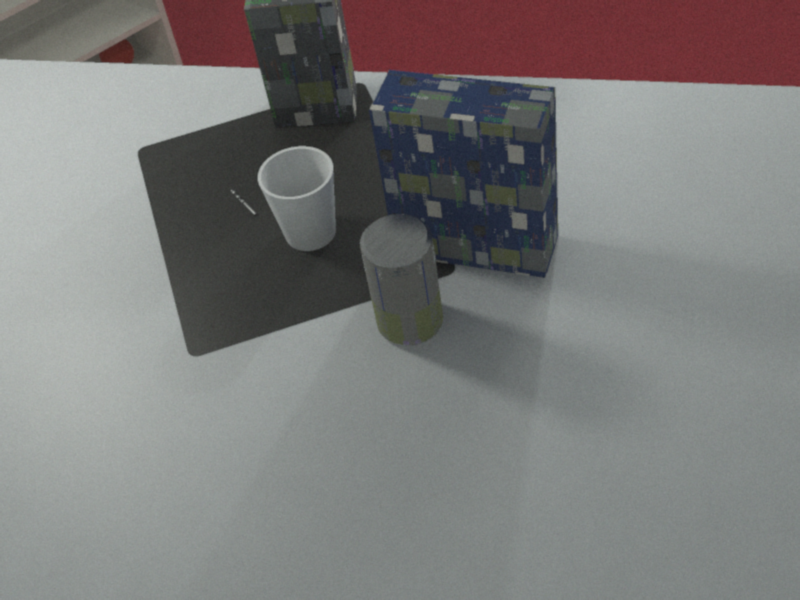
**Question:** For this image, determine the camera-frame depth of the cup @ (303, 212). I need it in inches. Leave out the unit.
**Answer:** 45.4

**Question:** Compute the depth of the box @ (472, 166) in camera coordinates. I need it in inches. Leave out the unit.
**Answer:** 41.6

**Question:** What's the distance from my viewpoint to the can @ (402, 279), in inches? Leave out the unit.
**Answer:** 40.6

